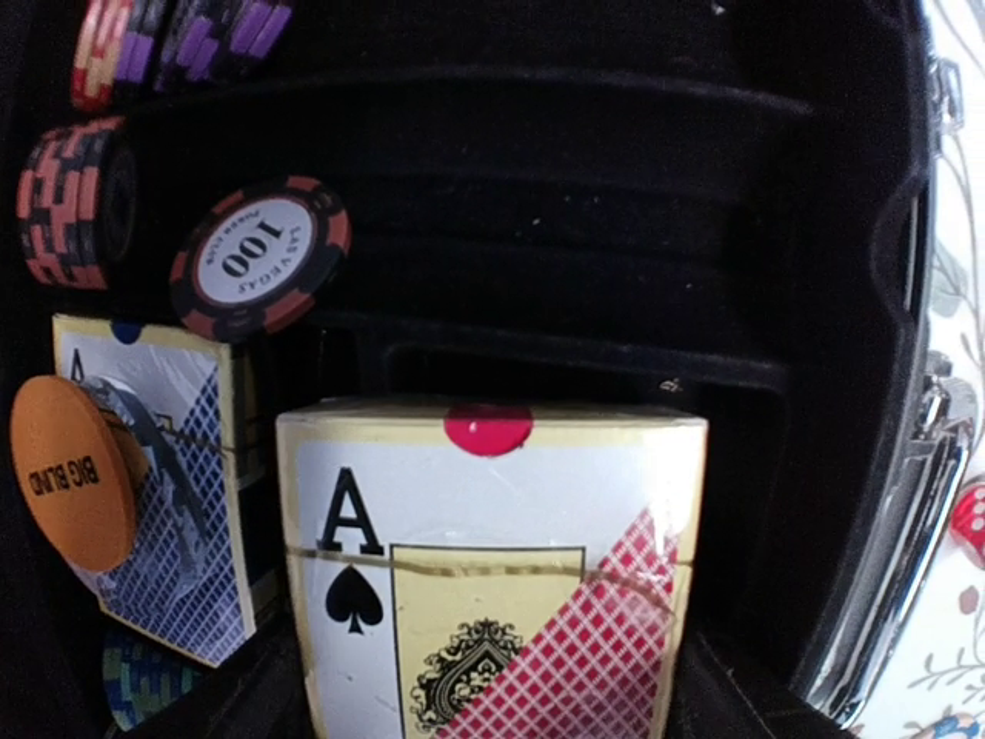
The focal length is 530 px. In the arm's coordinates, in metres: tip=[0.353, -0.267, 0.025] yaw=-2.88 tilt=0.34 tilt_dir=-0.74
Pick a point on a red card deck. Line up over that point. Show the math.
Red card deck: at (493, 585)
Going straight down, the gripper lands at: (489, 627)
Gap right in the picture ≈ 0.004 m
Gap up in the picture ≈ 0.022 m
Picture right, in the arm's axes = (cos(yaw), sin(yaw)) = (cos(-2.88), sin(-2.88)) = (-0.966, -0.259)
Picture up, in the arm's axes = (-sin(yaw), cos(yaw)) = (0.259, -0.966)
Move = gap right × picture right + gap up × picture up = 0.004 × (-0.966, -0.259) + 0.022 × (0.259, -0.966) = (0.002, -0.022) m
Goal = tip + move = (0.353, -0.267) + (0.002, -0.022) = (0.355, -0.289) m
Length of the move = √(0.002² + (-0.022)²) = 0.022 m
Lined up before moving (within 0.02 m)? 0.022 ≥ 0.02, so no
